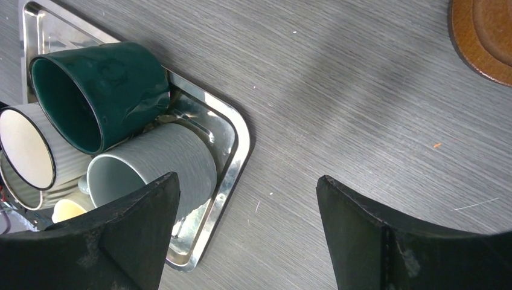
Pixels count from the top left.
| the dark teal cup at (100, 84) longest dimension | 11.3 cm |
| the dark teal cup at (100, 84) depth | 20.4 cm |
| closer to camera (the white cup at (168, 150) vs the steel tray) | The white cup |
